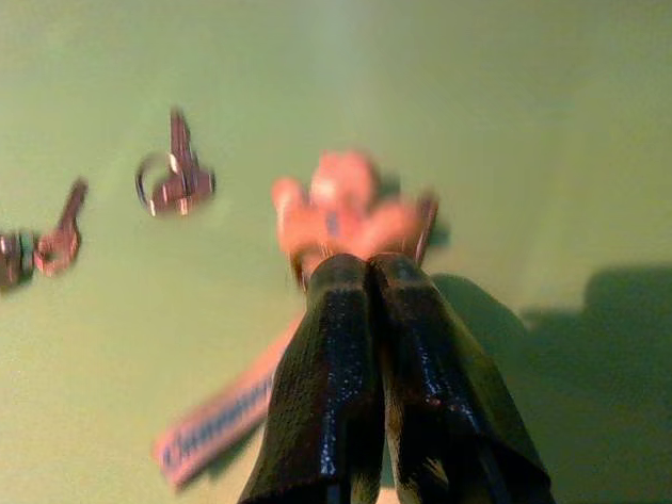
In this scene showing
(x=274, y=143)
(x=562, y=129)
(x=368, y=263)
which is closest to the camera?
(x=368, y=263)

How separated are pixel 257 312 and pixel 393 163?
66 millimetres

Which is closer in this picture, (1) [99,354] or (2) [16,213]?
(1) [99,354]

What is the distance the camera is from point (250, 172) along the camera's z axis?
0.165m

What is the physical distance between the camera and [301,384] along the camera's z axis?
0.063 meters

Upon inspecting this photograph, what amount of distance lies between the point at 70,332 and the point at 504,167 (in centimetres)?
16.7

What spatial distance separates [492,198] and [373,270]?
0.056m

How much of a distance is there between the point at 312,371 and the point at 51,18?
29.8 centimetres

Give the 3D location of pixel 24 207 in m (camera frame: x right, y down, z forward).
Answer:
(-0.144, -0.021, 0.197)

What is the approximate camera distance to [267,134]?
169mm

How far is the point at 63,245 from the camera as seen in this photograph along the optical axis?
0.182 metres

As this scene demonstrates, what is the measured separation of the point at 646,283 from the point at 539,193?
0.037m

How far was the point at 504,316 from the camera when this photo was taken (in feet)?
0.388

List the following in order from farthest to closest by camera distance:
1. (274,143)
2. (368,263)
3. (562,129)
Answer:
(274,143), (562,129), (368,263)

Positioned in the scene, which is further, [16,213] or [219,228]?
[16,213]

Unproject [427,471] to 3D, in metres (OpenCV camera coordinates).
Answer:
(0.014, 0.034, 0.066)

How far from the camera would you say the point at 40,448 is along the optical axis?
0.149 metres

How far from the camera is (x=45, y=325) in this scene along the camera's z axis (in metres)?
0.170

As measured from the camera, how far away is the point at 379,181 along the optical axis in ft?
0.464

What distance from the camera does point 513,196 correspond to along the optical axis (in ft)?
0.422

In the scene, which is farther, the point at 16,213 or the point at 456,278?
the point at 16,213

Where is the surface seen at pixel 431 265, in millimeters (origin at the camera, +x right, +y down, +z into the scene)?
(28, 4, 127)

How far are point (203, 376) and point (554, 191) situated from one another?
122 millimetres
